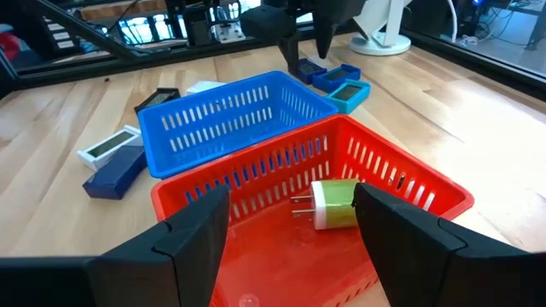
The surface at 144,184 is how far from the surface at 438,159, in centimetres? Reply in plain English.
28.2cm
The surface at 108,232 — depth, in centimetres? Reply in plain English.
I'd estimate 22.9cm.
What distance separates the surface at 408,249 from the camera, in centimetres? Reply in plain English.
About 7.3cm from the camera.
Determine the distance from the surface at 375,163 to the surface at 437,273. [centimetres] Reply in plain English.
Somewhere around 14.8cm.
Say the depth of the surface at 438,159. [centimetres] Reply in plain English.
Estimated at 26.2cm.
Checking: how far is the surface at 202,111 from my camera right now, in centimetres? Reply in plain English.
Estimated at 29.2cm.
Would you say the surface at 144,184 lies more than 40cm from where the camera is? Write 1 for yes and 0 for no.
0
